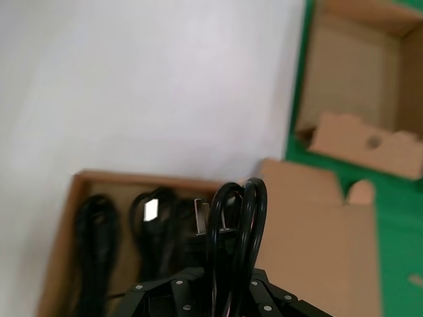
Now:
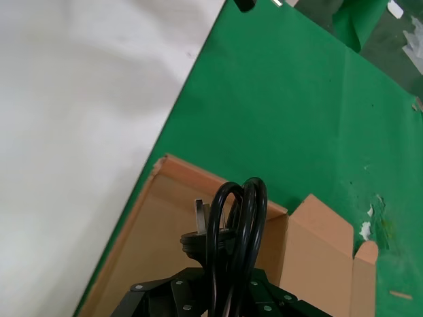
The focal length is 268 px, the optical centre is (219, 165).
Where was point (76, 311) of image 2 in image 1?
[294, 96]
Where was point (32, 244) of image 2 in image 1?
[257, 57]
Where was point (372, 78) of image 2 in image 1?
out of view
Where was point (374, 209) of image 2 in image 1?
out of view
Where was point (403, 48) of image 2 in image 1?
out of view
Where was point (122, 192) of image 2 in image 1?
[298, 23]
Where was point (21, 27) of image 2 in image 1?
out of view
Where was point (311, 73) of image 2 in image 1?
out of view
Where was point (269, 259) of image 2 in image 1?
[417, 58]
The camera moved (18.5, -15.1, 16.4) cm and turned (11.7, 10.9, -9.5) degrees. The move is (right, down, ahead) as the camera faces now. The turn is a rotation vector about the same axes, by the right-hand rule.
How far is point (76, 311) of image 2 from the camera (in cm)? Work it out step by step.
Same point in image 1: (294, 96)
Lens distortion: small
Without the rotation = (294, 96) rotated by (-11.7, -10.9, 9.5) degrees = (245, 162)
Parallax in x = 245 - 76 = 169 px
Pixels from centre = 245 - 219 = 26 px
Depth = (focal length * move right - pixels from centre * move ahead) / parallax = (268 * 18.5 - 26 * 16.4) / 169 = (4958 - 426.4) / 169 = 4531.6 / 169 = 26.8 cm
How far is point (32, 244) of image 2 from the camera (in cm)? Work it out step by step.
Same point in image 1: (257, 57)
Lens distortion: small
Without the rotation = (257, 57) rotated by (-11.7, -10.9, 9.5) degrees = (217, 120)
Parallax in x = 217 - 32 = 185 px
Pixels from centre = 217 - 219 = -2 px
Depth = (focal length * move right - pixels from centre * move ahead) / parallax = (268 * 18.5 - (-2) * 16.4) / 185 = (4958 - (-32.8)) / 185 = 4990.8 / 185 = 27.0 cm
